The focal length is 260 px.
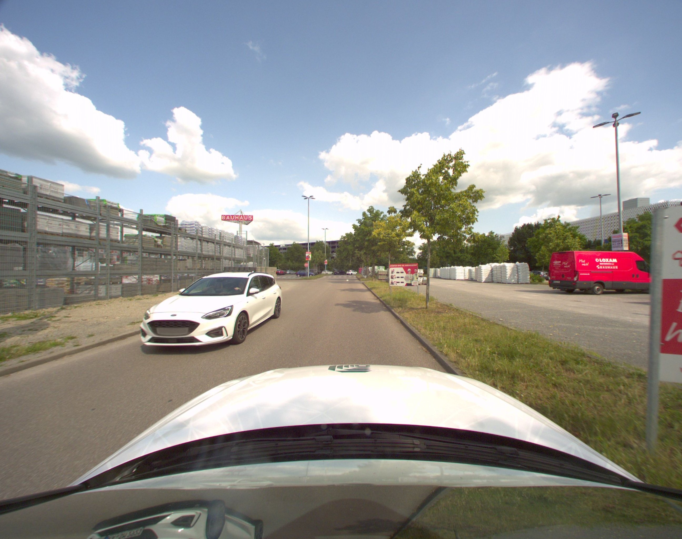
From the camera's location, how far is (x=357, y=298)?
1339cm

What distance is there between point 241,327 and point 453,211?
19.2ft

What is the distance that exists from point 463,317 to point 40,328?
10567 mm

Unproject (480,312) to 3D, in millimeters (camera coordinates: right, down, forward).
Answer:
(4276, 1402, 8097)

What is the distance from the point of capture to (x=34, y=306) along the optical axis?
8359mm

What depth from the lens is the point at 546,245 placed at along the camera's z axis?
24.5m

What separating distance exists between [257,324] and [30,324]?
6000 millimetres

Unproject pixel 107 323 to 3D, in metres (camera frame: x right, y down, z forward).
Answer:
(-6.40, 1.47, 6.87)

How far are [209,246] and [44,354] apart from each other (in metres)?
16.8

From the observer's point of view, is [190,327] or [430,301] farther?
[430,301]

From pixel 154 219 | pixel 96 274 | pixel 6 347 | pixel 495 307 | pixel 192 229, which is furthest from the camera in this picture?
pixel 192 229

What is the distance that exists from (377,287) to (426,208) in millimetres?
11318

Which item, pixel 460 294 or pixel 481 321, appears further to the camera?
pixel 460 294

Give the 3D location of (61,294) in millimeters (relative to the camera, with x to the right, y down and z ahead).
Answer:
(-10504, 949, 9449)

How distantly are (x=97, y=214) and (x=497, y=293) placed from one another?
70.4 ft

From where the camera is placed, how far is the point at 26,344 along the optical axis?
4.82 meters

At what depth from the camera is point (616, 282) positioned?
15124 mm

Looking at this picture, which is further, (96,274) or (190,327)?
(96,274)

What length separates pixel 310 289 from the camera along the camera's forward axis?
19.4 meters

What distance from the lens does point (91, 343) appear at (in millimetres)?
5085

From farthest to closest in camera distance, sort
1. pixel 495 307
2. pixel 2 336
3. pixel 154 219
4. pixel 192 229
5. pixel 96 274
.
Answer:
pixel 192 229 > pixel 154 219 > pixel 96 274 > pixel 495 307 > pixel 2 336

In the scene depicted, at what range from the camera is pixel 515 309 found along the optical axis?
893 centimetres

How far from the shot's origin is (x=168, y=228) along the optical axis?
50.4 feet
